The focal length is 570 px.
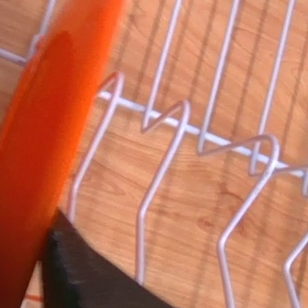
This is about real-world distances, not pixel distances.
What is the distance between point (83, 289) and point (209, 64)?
0.247 metres

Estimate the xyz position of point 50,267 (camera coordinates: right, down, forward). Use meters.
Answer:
(-0.021, 0.023, 0.115)

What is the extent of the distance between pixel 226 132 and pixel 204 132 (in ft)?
0.048

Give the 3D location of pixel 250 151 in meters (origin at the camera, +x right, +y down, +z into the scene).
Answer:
(0.048, -0.001, 0.328)

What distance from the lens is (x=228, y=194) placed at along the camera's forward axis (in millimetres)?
319

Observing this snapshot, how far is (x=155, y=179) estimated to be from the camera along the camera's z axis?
0.295 metres

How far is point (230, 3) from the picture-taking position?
336 millimetres

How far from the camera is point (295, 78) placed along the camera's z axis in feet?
1.147

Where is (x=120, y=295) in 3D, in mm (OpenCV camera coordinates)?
(-5, 21, 88)

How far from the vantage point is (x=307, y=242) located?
333 mm

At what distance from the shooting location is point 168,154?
300mm

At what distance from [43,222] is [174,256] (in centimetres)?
18.4

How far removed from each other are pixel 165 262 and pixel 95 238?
3.9 cm

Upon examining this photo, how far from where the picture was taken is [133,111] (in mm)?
299

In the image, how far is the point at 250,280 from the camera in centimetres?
31.9

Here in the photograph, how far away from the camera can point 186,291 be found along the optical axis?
300mm
